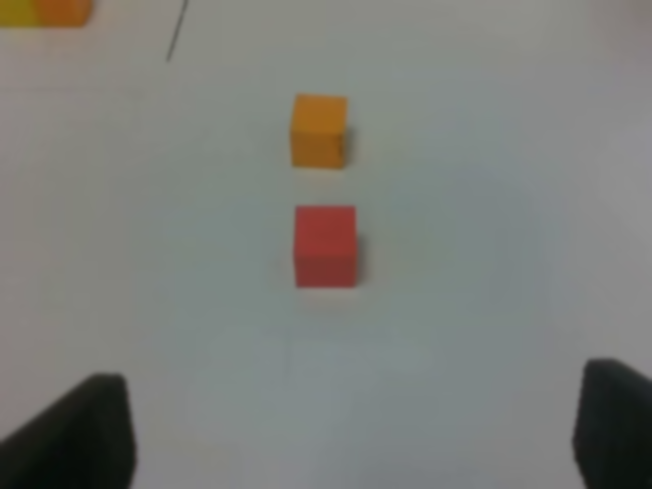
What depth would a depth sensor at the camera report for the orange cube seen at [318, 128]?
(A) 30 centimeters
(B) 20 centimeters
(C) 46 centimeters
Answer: C
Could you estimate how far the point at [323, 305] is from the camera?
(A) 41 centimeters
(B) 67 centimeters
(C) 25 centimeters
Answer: A
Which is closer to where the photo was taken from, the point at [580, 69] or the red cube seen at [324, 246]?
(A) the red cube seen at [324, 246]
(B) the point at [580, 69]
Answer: A
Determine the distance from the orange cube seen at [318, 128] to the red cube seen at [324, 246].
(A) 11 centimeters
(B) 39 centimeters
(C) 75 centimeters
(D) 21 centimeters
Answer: A
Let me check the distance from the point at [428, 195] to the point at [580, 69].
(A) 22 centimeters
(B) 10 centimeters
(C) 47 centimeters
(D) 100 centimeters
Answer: A
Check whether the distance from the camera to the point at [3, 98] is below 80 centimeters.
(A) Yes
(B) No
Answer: A
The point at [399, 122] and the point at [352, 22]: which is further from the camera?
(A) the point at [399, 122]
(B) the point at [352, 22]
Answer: B
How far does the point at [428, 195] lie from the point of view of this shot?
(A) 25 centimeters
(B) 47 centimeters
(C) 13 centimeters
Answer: B
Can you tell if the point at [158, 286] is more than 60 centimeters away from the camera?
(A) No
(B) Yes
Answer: A
